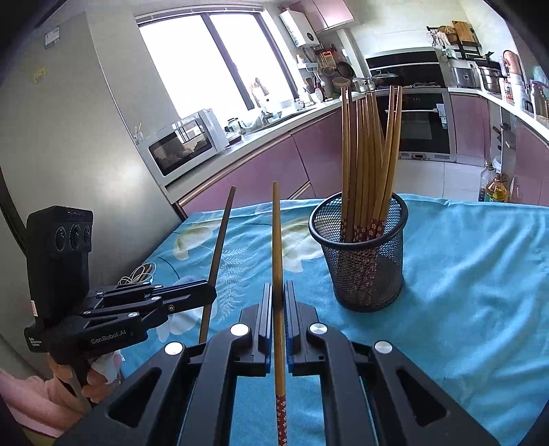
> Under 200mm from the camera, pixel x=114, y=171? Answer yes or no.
No
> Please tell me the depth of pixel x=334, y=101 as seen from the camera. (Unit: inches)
Roughly 64.5in
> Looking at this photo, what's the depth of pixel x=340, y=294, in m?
Roughly 0.211m
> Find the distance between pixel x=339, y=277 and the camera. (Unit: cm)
Roughly 19.2cm
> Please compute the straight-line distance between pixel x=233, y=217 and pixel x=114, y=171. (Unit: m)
Roughly 0.408m
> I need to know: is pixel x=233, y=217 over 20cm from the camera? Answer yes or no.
Yes
